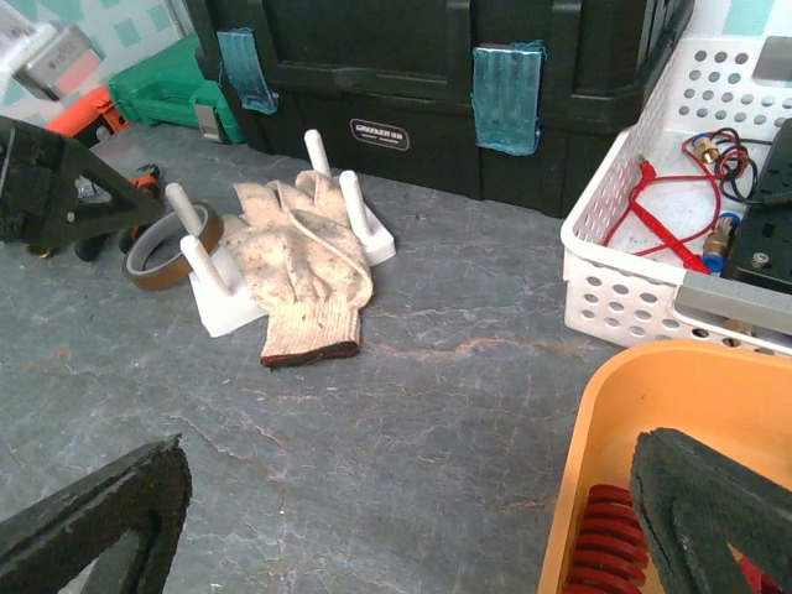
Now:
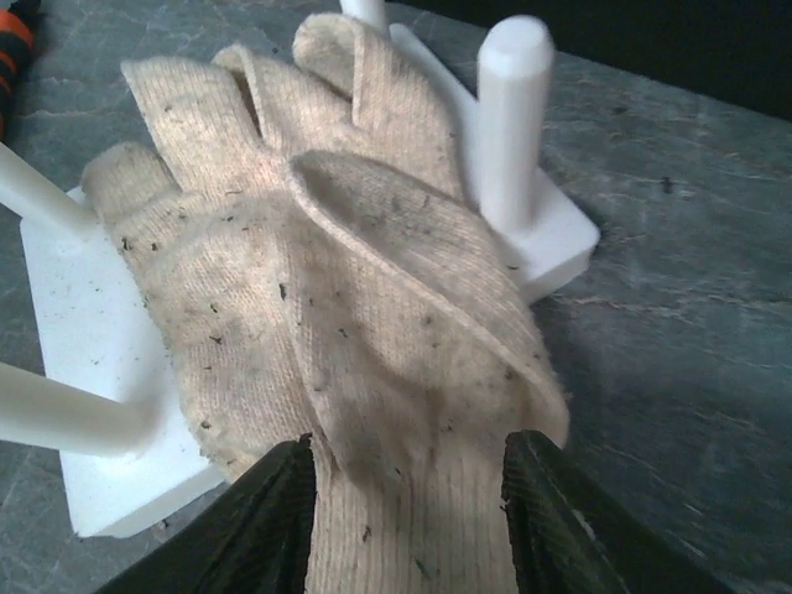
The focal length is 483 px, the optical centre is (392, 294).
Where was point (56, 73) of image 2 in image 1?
hidden
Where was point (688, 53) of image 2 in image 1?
[418, 174]
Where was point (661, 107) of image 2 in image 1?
[416, 192]
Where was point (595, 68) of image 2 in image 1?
[395, 182]
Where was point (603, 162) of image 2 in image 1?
[394, 210]
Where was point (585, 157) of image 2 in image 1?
[388, 210]
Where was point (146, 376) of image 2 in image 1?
[227, 279]
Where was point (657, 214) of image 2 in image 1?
[410, 223]
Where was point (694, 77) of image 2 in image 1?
[424, 181]
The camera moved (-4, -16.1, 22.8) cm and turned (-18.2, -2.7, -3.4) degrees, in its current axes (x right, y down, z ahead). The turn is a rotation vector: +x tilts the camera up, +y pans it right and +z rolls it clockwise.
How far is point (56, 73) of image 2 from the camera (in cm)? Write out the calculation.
Same point in image 1: hidden, so can't triangulate
Depth: about 22.4 cm
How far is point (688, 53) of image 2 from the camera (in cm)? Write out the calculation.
Same point in image 1: (418, 174)
Lens distortion: small
Without the rotation = (418, 174) rotated by (18.2, 2.7, 3.4) degrees = (460, -8)
Parallax in x = 460 - 688 = -228 px
Pixels from centre = 460 - 392 = 68 px
Depth = (focal length * move right - pixels from centre * move ahead) / parallax = (483 * (-4) - 68 * 22.8) / (-228) = (-1932 - 1550.4) / (-228) = -3482.4 / (-228) = 15.3 cm
